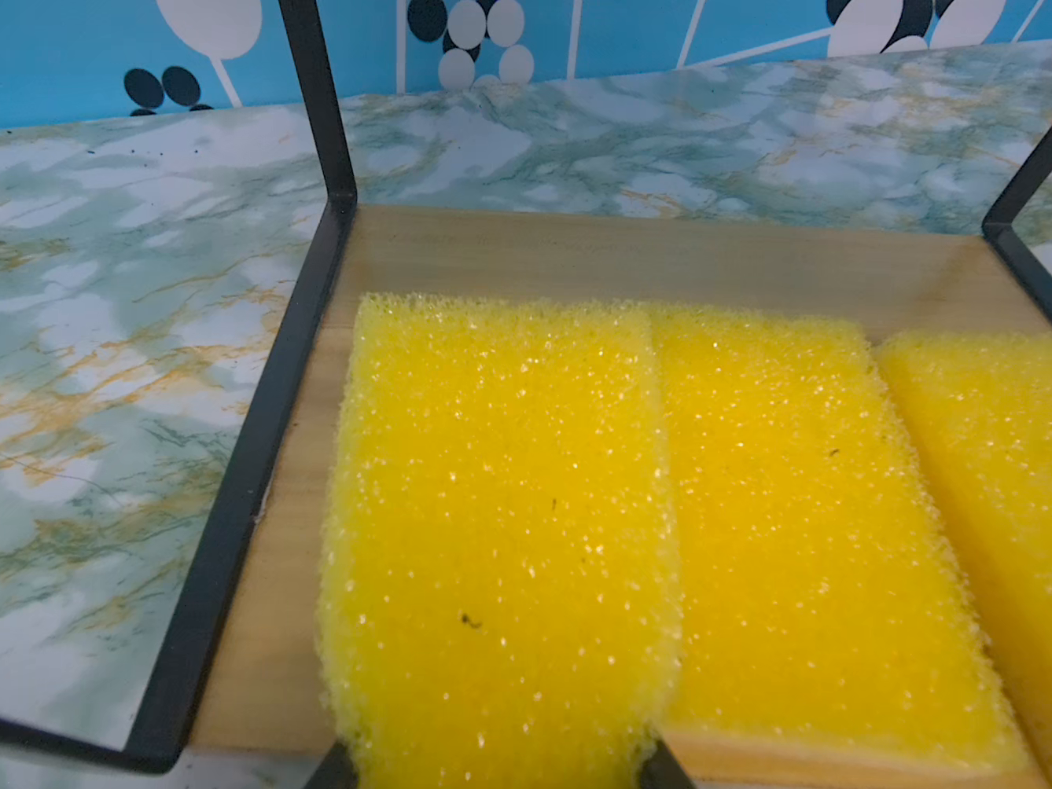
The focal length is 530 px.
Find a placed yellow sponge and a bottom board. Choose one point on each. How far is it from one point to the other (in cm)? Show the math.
Placed yellow sponge: pixel (837, 662), depth ≈ 10.9 cm
Bottom board: pixel (884, 280), depth ≈ 21.1 cm
Offset in the image plane ≈ 13.2 cm
Depth offset = 21.1 - 10.9 = 10.2 cm
Distance = √(offset in the image plane² + depth offset²) = √(13.2² + 10.2²) = 16.7 cm
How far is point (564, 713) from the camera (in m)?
0.084
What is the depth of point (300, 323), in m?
0.186
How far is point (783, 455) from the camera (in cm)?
13.6
